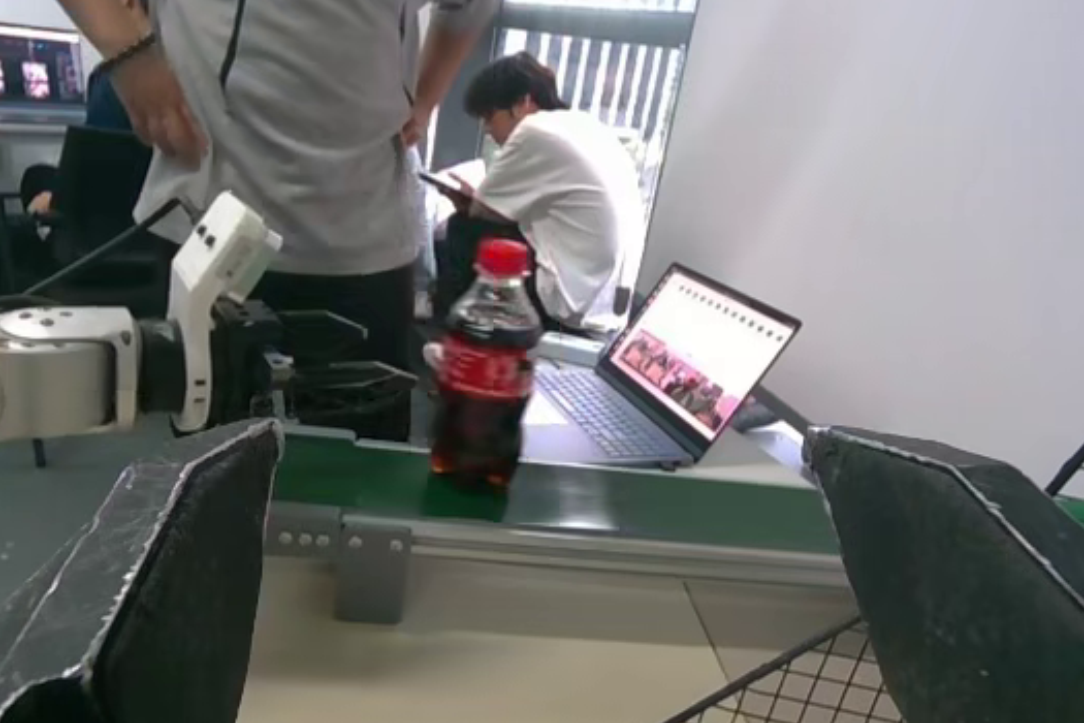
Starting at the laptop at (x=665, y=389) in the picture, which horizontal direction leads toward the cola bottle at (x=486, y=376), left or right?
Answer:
left
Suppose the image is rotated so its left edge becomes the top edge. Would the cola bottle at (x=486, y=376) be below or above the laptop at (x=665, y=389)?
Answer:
above
